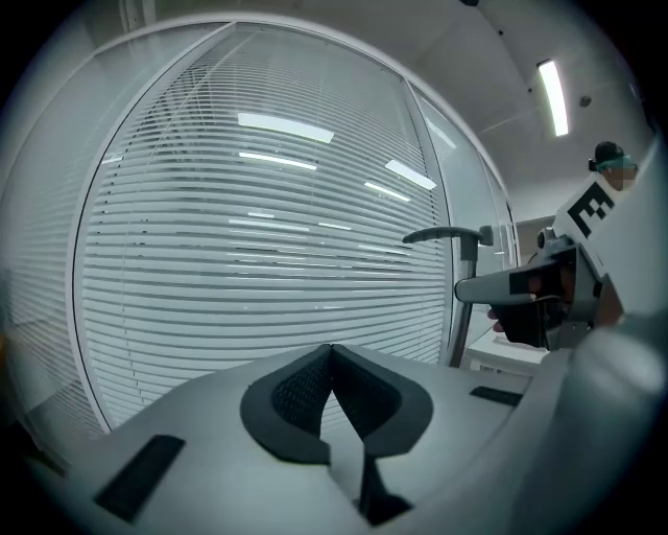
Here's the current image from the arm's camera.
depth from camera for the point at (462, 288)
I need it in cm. 14.0cm
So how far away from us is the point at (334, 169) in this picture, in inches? 12.6in
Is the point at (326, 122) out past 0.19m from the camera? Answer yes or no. Yes
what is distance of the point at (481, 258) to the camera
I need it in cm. 60.5cm
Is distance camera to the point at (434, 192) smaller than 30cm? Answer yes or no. No
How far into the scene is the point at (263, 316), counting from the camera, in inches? 9.5in
